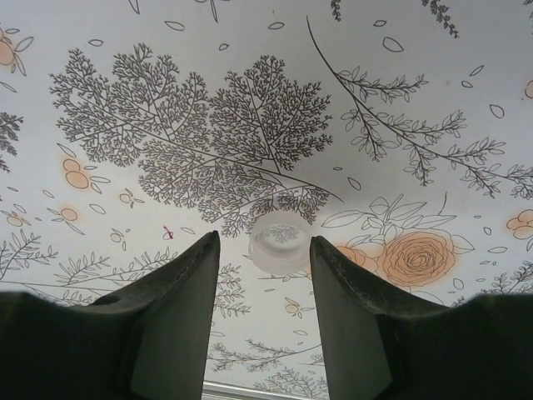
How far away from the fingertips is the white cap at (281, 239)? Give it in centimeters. 2.1
